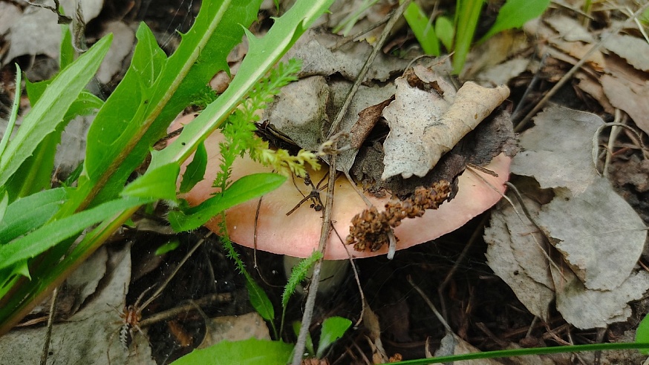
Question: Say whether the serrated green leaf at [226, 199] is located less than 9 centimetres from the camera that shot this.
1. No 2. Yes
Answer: 1.

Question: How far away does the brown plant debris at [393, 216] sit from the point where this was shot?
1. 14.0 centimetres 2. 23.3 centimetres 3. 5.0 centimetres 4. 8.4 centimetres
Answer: 1.

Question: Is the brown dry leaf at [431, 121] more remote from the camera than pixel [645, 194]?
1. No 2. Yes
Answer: 1.

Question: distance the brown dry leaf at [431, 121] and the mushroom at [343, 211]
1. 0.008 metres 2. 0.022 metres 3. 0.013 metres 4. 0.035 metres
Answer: 4.

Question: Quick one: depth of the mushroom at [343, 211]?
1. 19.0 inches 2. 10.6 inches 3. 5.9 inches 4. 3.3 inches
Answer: 3.

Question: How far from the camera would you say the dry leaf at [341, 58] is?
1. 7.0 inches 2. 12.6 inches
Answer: 1.

